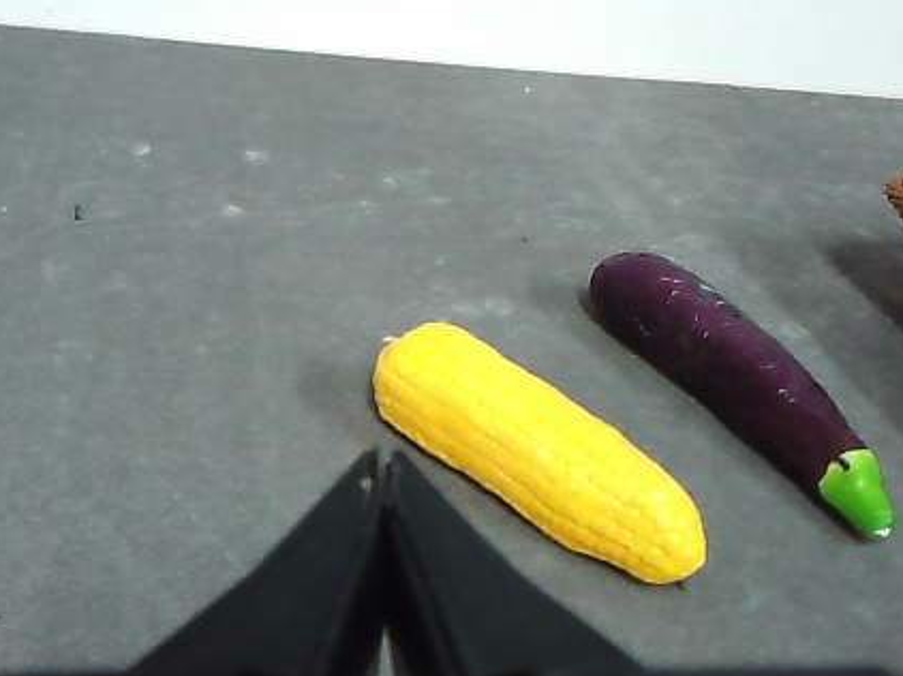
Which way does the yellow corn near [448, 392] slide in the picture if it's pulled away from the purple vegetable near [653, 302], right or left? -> left
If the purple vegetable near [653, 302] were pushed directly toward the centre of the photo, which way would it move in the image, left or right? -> left
